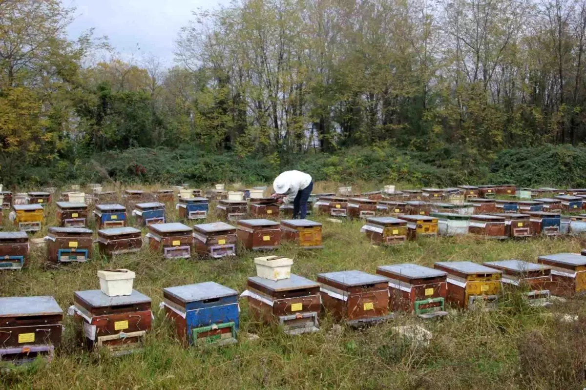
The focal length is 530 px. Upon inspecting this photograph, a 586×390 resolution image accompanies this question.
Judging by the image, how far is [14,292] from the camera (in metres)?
5.65

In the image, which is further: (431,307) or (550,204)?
(550,204)

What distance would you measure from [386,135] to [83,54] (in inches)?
529

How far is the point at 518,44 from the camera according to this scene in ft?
76.3

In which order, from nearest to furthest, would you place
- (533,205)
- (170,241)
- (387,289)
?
(387,289) → (170,241) → (533,205)

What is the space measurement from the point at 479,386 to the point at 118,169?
17410 millimetres

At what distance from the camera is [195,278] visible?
6.34 metres

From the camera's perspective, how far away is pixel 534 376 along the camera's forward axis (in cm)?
372

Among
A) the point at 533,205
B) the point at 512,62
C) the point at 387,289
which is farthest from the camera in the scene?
the point at 512,62

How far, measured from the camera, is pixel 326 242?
29.2ft

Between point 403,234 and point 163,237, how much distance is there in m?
3.96

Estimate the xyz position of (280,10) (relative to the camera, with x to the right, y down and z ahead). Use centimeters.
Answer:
(-58, -826, 2358)

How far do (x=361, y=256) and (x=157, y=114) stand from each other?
18.5 meters

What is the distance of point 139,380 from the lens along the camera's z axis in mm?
3621

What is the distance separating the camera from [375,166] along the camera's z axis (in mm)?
21375

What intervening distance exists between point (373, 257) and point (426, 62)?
18.2 meters

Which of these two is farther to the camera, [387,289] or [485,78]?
[485,78]

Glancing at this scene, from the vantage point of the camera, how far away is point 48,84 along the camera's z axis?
62.0 feet

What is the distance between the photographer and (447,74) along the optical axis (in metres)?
23.6

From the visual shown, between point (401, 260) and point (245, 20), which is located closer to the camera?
point (401, 260)

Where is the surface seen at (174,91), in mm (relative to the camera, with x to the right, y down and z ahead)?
(-6230, -5449, 27516)

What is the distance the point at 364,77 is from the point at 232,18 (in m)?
6.49

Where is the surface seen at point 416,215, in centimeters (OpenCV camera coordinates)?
(231, 38, 982)
